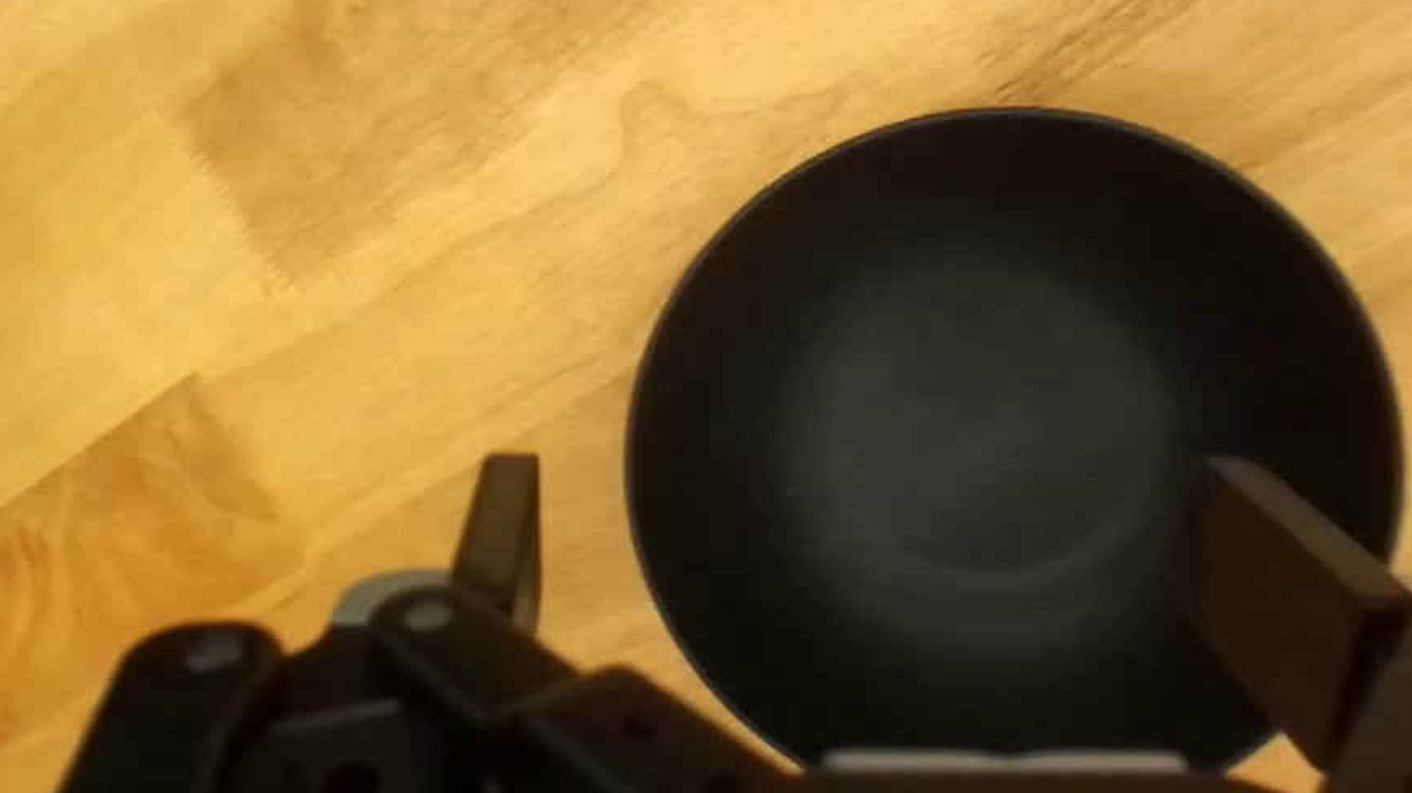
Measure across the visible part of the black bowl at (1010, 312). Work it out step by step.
True size ≈ 17.7 cm
Edges: (630, 433), (1399, 440)
Apparent size = √((1399 − 630)² + (440 − 433)²) = 769 px
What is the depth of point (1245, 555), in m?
0.144
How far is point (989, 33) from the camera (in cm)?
32.8
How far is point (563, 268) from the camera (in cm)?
37.3
